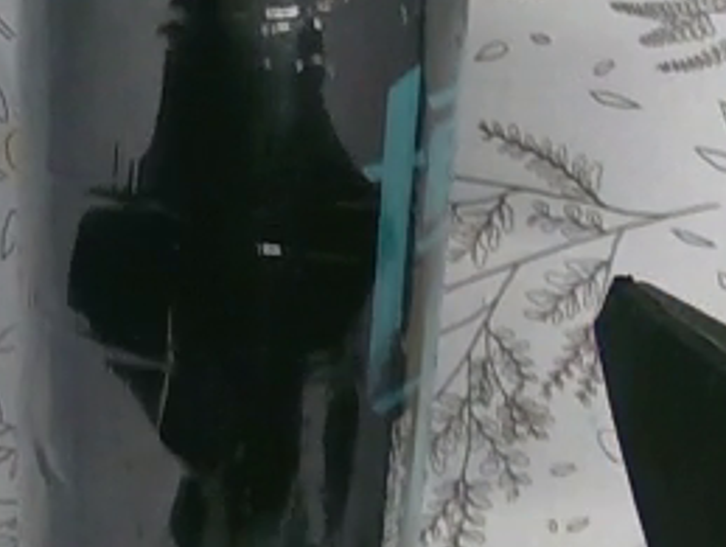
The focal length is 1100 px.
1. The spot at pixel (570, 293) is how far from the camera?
~21.2 centimetres
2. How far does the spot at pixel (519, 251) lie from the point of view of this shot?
~21.0 centimetres
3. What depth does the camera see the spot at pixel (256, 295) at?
~14.5 centimetres
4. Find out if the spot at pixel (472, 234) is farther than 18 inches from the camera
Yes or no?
no
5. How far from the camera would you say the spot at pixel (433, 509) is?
~22.8 centimetres
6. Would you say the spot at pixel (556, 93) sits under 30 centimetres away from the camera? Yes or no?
yes
